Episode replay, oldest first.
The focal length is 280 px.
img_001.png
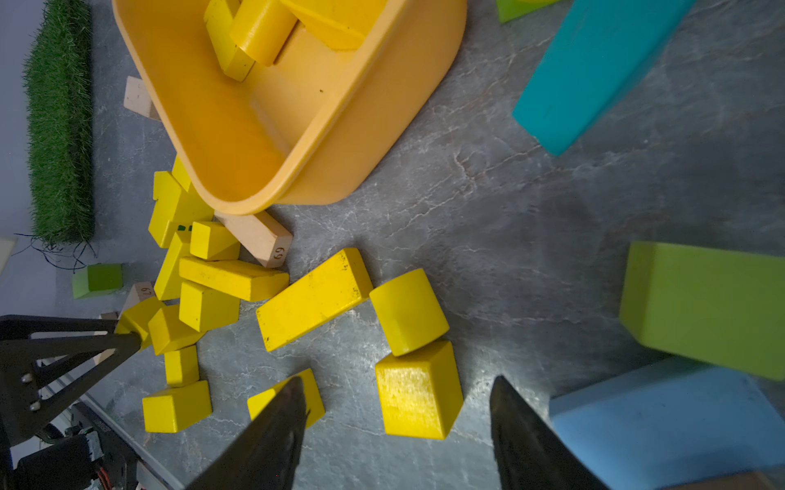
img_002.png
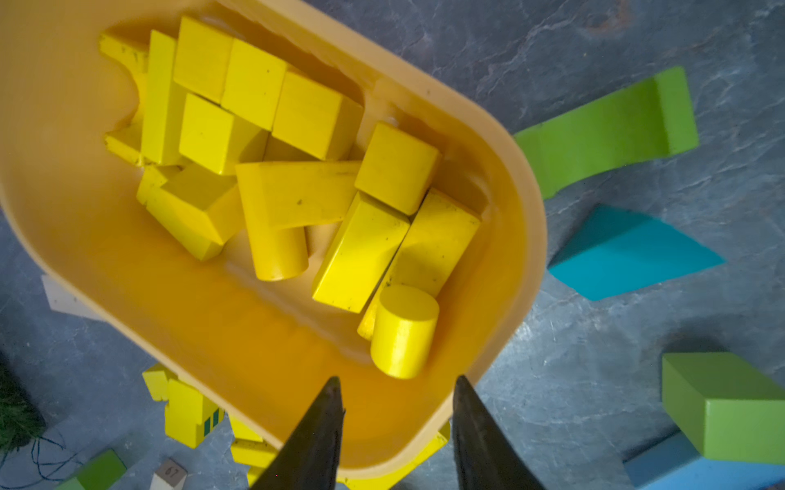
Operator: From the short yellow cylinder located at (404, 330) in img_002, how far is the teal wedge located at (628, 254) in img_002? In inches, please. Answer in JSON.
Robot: {"result_in": 3.9}
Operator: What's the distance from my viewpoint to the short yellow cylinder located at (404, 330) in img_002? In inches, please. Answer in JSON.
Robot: {"result_in": 4.9}
